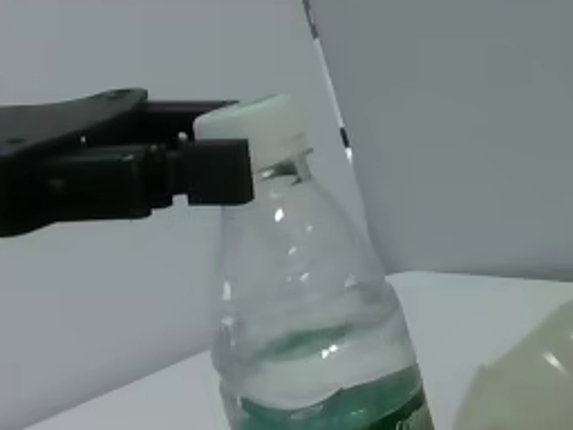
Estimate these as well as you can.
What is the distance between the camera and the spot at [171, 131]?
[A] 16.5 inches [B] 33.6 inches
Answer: A
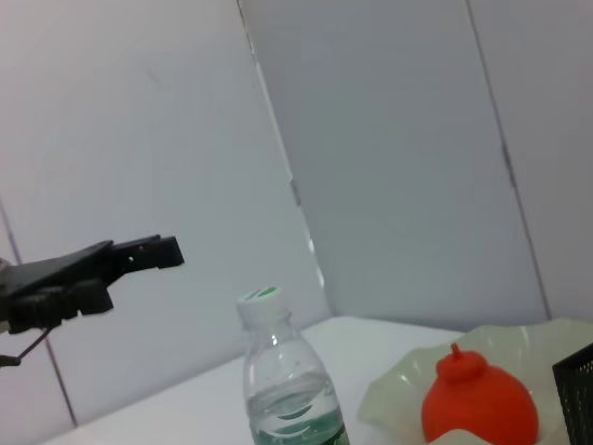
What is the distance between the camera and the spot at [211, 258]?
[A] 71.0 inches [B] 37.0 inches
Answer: B
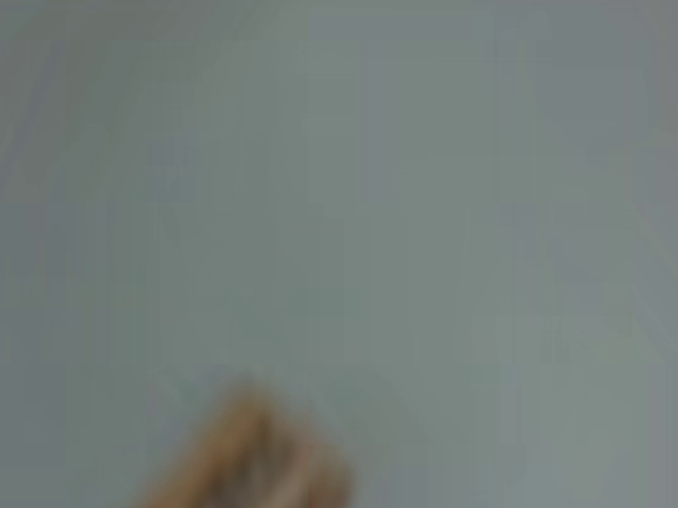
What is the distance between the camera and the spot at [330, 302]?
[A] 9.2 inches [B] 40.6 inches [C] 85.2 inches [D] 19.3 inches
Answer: A
